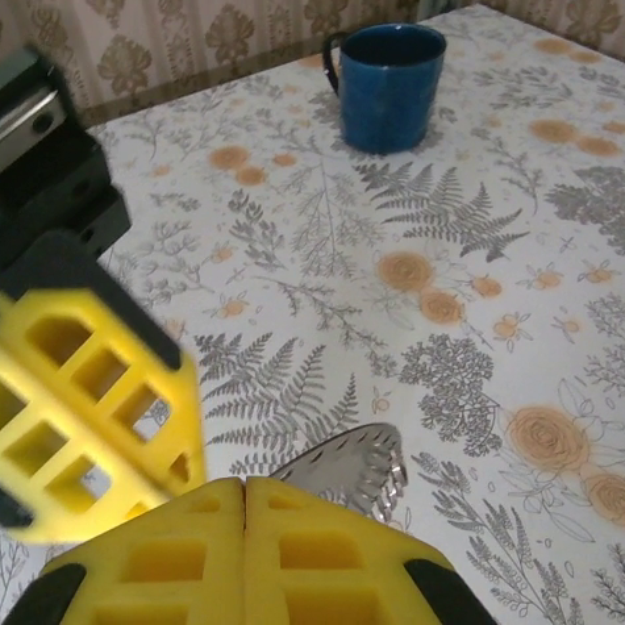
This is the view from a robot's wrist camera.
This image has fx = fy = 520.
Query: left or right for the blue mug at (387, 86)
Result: It's right for the blue mug at (387, 86).
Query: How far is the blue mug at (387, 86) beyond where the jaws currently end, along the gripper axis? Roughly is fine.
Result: 39 cm forward.
